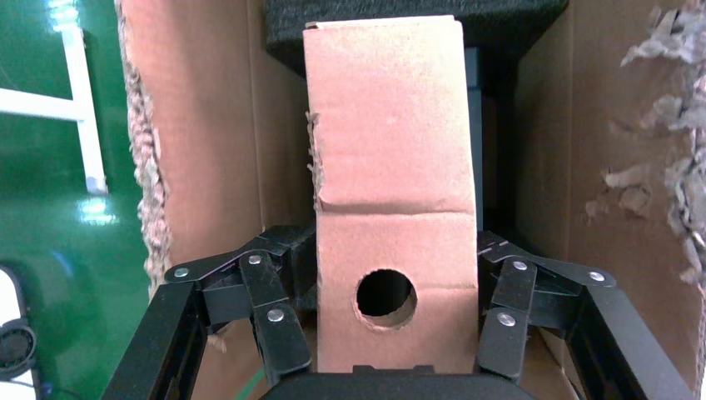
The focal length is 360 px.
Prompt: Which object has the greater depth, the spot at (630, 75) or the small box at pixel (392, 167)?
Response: spot at (630, 75)

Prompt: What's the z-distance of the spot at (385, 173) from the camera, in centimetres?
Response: 12.6

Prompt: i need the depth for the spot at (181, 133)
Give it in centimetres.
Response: 23.2

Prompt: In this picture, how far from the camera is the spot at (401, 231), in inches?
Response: 5.0

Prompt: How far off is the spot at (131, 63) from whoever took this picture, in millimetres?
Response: 195

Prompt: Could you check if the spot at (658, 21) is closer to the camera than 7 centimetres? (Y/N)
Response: N

